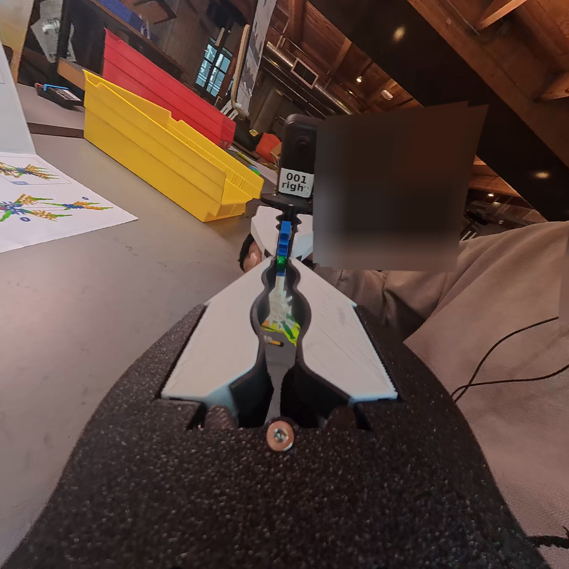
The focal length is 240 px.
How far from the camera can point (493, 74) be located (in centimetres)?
292.5

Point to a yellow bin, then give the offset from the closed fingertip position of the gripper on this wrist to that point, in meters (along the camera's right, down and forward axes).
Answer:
(160,160), offset (-0.214, -0.200, 0.258)

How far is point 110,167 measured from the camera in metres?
0.410

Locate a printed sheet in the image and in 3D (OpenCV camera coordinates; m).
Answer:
(46, 197), at (-0.263, -0.096, 0.264)

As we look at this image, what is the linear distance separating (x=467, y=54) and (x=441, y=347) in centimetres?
431.3

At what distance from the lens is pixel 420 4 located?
2684mm

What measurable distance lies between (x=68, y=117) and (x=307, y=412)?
0.681 metres

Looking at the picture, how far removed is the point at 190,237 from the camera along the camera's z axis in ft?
1.238

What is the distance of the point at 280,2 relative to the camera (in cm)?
454.9

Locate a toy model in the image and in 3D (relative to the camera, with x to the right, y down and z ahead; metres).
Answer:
[281, 305], at (-0.002, 0.014, 0.167)

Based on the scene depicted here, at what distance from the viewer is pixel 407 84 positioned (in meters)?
3.329

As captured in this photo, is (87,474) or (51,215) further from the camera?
(51,215)

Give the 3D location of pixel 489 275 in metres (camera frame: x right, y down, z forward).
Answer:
(0.255, -0.012, 0.296)

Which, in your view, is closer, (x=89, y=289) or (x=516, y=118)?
(x=89, y=289)

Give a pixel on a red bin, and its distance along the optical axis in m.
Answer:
(160, 89), 0.565 m

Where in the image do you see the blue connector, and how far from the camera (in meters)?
(284, 240), 0.147 meters

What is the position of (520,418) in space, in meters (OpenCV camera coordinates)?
(0.185, 0.105, 0.187)

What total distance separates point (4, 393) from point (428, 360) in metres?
0.355

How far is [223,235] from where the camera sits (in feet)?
1.488

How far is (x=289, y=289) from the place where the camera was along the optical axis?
131mm

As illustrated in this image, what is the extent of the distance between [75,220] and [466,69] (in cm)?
449.4

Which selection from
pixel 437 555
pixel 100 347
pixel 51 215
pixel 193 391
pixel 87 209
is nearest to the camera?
pixel 437 555

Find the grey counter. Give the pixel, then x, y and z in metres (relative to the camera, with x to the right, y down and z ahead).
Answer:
(123, 292), at (-0.151, 0.008, 0.223)
